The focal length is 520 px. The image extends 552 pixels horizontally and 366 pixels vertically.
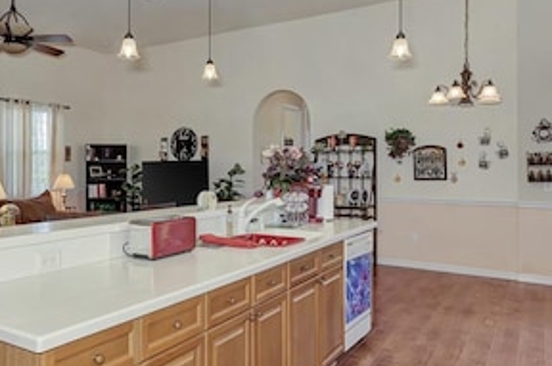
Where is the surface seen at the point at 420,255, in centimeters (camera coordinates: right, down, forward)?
(182, 94, 717)

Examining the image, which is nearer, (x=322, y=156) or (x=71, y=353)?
(x=71, y=353)

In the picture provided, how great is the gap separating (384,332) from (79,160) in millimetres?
6304

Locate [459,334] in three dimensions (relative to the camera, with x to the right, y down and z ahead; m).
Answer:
(1.44, 1.22, 4.51)

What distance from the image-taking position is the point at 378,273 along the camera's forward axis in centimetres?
690

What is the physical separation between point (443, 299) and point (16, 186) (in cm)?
606

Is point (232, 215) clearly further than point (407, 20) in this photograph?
No

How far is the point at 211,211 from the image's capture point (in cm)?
325

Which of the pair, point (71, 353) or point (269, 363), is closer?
point (71, 353)

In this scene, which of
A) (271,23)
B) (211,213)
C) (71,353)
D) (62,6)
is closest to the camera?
(71,353)

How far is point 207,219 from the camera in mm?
3200

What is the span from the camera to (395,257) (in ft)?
24.0

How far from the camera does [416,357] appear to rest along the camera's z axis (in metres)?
3.94

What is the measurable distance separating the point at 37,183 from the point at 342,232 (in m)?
6.07

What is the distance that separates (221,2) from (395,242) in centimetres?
398

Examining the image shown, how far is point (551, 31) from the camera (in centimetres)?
621

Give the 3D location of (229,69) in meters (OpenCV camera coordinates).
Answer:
(-0.82, -1.85, 8.32)

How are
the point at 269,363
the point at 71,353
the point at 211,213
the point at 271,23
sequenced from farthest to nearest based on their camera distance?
the point at 271,23 > the point at 211,213 > the point at 269,363 > the point at 71,353

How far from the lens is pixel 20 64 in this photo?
7555 millimetres

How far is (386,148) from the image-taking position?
728 cm

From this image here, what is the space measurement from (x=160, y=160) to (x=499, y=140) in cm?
530

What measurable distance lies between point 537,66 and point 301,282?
4714 millimetres

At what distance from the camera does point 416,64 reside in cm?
698
